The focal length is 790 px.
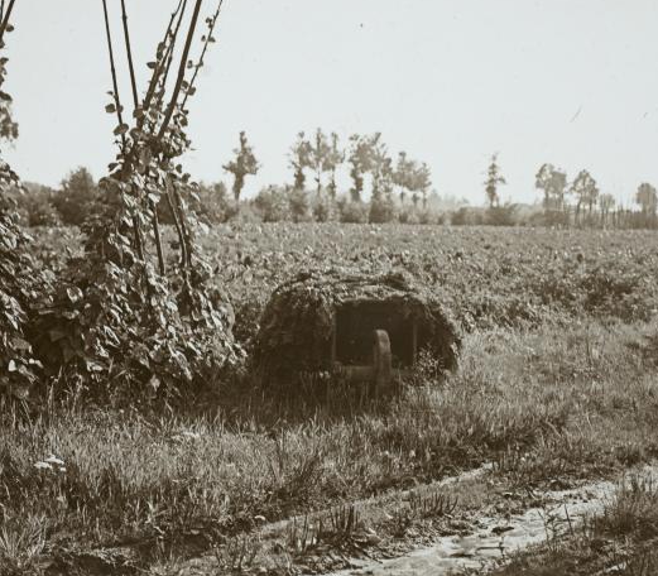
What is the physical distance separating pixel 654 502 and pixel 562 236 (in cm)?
334

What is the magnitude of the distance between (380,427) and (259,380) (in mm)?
1085

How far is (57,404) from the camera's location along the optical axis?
4.98 meters

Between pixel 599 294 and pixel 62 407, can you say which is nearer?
pixel 62 407

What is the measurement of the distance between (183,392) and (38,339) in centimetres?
100

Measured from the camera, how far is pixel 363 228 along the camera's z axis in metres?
6.60

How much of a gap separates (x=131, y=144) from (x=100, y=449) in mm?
2119

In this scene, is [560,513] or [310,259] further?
[310,259]

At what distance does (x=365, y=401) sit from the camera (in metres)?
5.72

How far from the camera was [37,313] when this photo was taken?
525cm

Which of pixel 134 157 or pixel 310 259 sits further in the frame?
pixel 310 259

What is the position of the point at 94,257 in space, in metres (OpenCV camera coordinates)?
(-1.56, -0.21, 5.35)

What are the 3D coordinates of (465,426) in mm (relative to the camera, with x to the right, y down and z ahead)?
(908, 920, 5240)

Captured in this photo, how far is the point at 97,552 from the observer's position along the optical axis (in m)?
3.78

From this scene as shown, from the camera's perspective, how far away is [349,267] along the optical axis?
22.5ft

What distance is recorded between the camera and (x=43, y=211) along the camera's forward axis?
20.8 feet

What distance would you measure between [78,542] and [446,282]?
4.87m

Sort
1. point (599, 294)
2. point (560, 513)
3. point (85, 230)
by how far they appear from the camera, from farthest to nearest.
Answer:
point (599, 294) > point (85, 230) > point (560, 513)

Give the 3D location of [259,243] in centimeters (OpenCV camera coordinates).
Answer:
(-61, -39, 699)

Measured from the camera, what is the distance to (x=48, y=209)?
628 centimetres

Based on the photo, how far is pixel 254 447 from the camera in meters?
4.81

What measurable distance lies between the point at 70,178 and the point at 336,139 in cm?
202

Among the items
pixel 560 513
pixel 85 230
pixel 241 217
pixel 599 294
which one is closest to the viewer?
pixel 560 513
